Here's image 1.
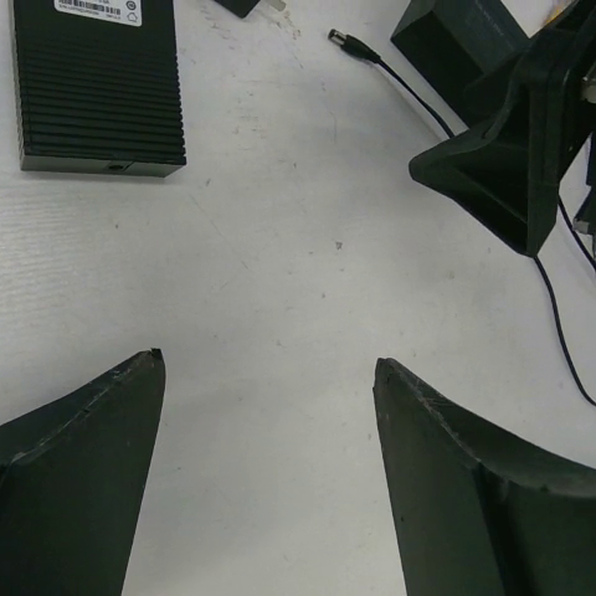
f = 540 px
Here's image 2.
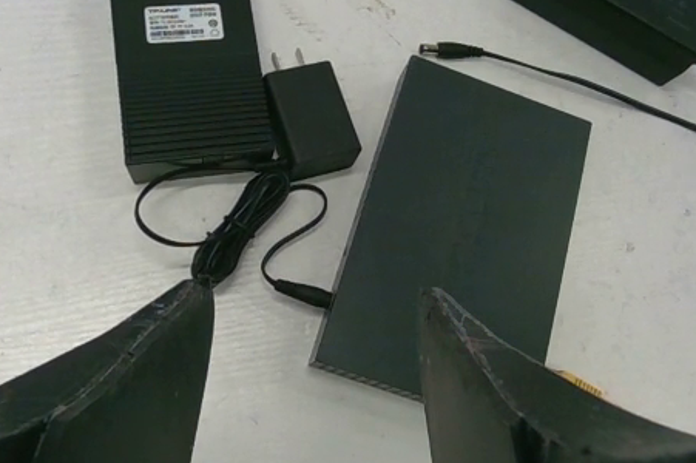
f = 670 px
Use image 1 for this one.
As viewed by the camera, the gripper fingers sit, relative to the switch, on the right.
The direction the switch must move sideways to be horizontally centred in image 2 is left.
